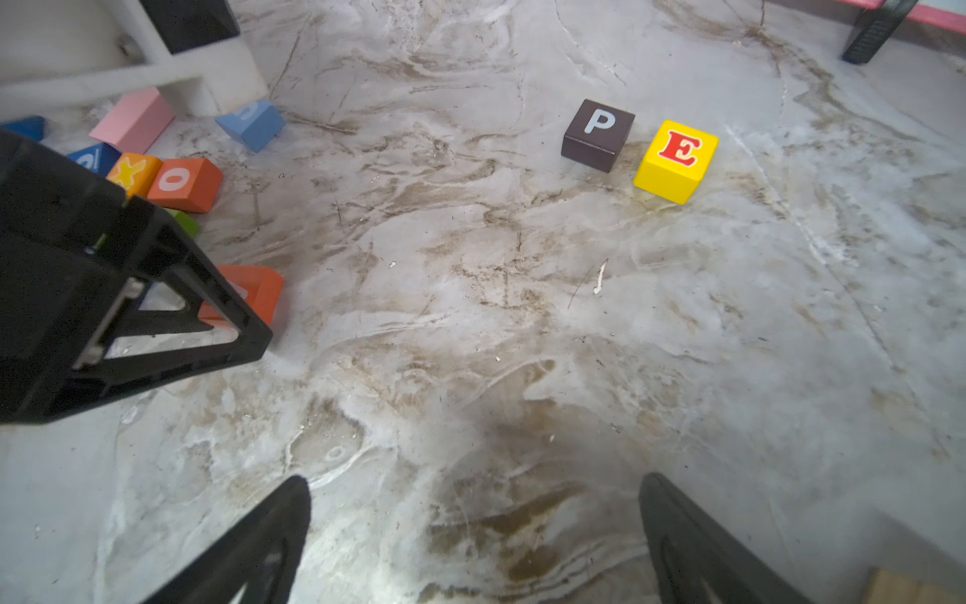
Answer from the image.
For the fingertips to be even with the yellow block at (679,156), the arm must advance 119 millimeters.
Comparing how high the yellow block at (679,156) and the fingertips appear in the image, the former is higher.
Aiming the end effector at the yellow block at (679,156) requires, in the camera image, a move up.
